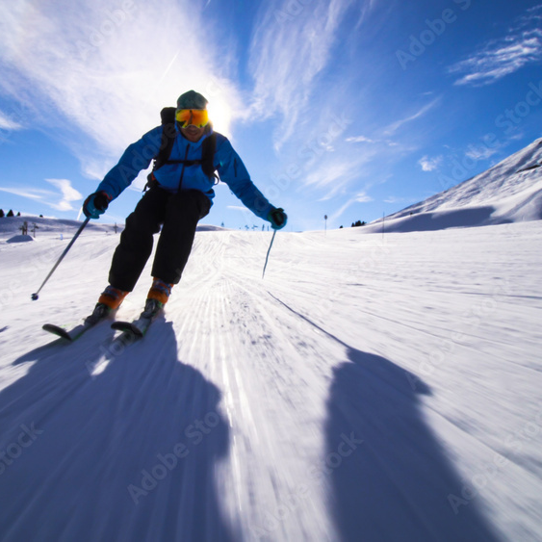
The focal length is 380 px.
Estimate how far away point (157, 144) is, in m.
2.694
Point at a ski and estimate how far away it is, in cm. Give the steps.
Position in the image: (83, 326)
Opposite edges: (43, 330), (112, 311)
Size in pixels = √((112 - 43)² + (330 - 311)²) = 72 px
Physical size ≈ 40.5 cm
Distance from the camera = focal length · physical size / size in pixels = 380 · 40.5 / 72 = 213.8 cm
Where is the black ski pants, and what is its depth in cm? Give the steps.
Position in the image: (170, 236)
Opposite edges: (116, 287), (195, 191)
Size in pixels = √((195 - 116)² + (287 - 191)²) = 124 px
Physical size ≈ 81.3 cm
Distance from the camera = focal length · physical size / size in pixels = 380 · 81.3 / 124 = 249.1 cm
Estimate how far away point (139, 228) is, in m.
2.495
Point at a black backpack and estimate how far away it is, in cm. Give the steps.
Position in the image: (168, 146)
Opposite edges: (162, 137), (219, 178)
Size in pixels = √((219 - 162)² + (178 - 137)²) = 70 px
Physical size ≈ 49.4 cm
Distance from the camera = focal length · physical size / size in pixels = 380 · 49.4 / 70 = 268.2 cm
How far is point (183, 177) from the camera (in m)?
2.676
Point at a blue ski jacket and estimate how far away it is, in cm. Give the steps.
Position in the image: (187, 172)
Opposite edges: (119, 159), (271, 205)
Size in pixels = √((271 - 119)² + (205 - 159)²) = 159 px
Physical size ≈ 113.9 cm
Distance from the camera = focal length · physical size / size in pixels = 380 · 113.9 / 159 = 272.2 cm
